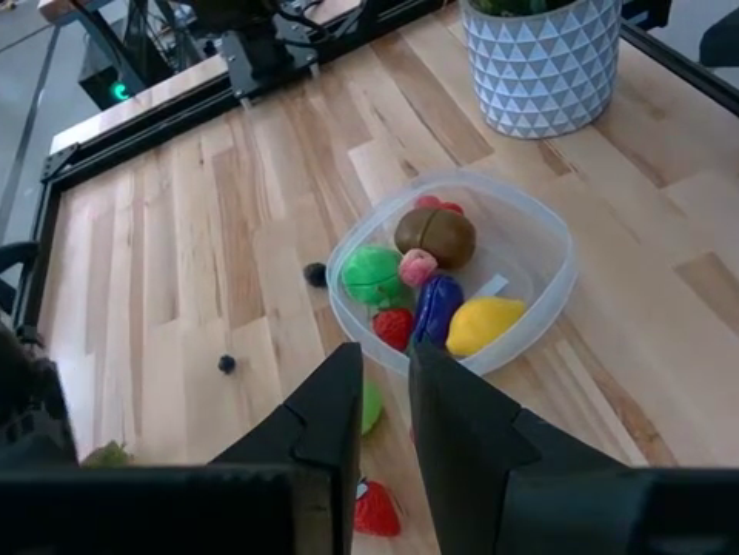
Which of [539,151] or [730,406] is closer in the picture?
[730,406]

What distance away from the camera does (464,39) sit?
0.625 metres

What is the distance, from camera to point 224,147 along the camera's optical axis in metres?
0.647

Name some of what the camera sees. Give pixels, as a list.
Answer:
- clear round tupperware (539, 270)
- green plant (511, 6)

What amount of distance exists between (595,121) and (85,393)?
55.5 cm

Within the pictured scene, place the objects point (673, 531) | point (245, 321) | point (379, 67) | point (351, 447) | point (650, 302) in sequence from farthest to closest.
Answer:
point (379, 67) → point (245, 321) → point (650, 302) → point (351, 447) → point (673, 531)

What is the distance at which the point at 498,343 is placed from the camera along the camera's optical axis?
324 mm

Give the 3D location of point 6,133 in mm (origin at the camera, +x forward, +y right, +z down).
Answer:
(3045, -2302, -914)

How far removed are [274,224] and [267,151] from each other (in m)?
0.129

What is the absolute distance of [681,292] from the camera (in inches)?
14.18

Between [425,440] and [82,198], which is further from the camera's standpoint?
[82,198]

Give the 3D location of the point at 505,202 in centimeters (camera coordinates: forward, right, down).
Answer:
(45.4, 12.2, -6.7)

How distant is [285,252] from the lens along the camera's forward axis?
501mm

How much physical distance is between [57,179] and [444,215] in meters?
0.596

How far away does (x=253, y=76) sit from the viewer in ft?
2.241

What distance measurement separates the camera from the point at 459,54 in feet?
1.995

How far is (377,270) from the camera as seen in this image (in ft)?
1.262

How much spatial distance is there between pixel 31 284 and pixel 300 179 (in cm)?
34.8
